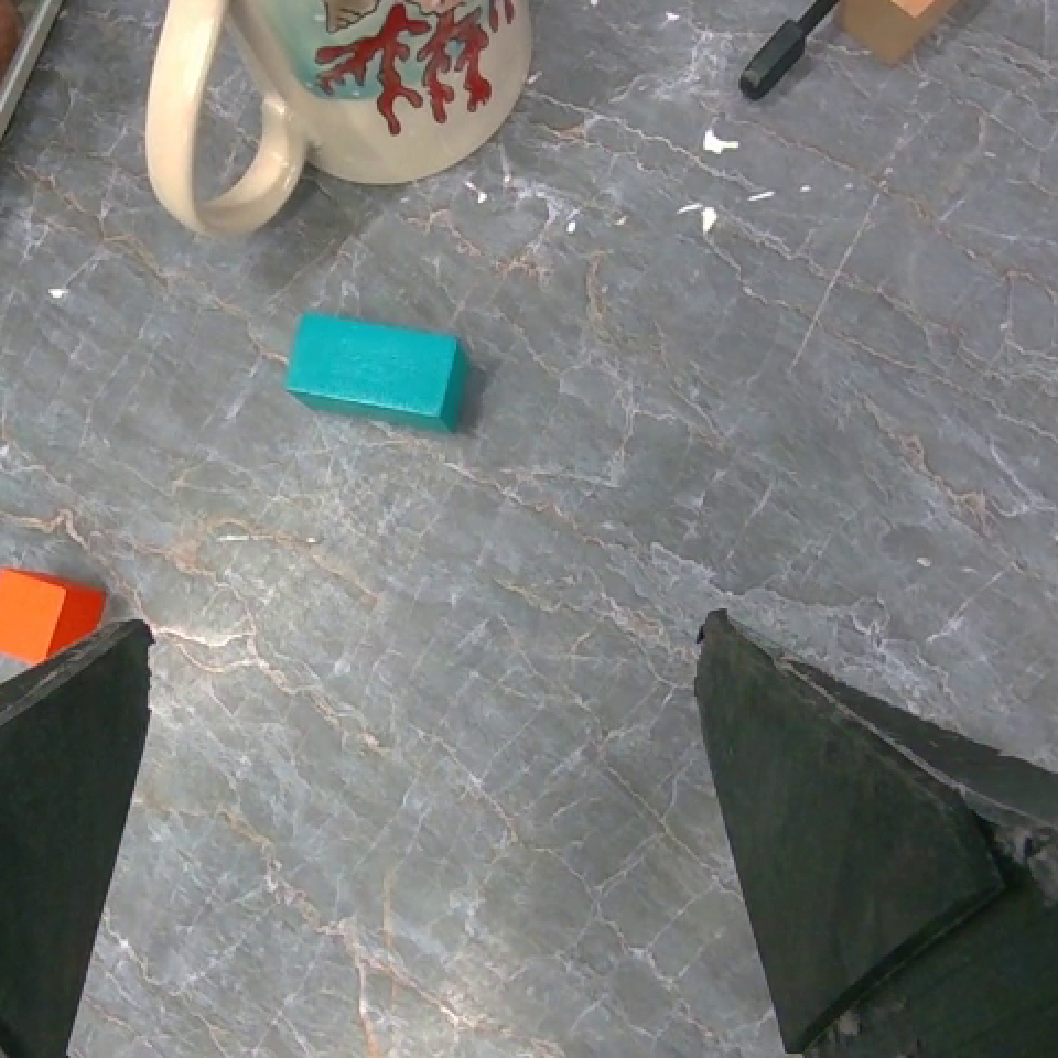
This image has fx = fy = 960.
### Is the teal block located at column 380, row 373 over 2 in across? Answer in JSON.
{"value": false}

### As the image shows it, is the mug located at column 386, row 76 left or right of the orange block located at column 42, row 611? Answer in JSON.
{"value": "right"}

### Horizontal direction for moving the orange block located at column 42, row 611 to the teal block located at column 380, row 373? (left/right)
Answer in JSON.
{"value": "right"}

